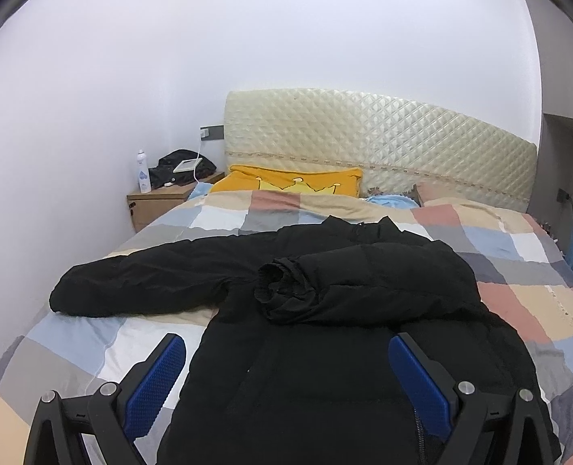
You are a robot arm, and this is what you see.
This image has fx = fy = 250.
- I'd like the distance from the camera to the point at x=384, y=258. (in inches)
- Approximately 16 in
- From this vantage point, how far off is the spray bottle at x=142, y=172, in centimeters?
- Approximately 109 cm
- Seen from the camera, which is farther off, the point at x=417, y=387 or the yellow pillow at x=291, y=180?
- The yellow pillow at x=291, y=180
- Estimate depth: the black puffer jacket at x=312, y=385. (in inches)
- Approximately 10 in
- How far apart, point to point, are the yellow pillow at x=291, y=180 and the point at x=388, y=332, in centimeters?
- Approximately 81 cm
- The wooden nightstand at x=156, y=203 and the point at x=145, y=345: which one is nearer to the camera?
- The point at x=145, y=345
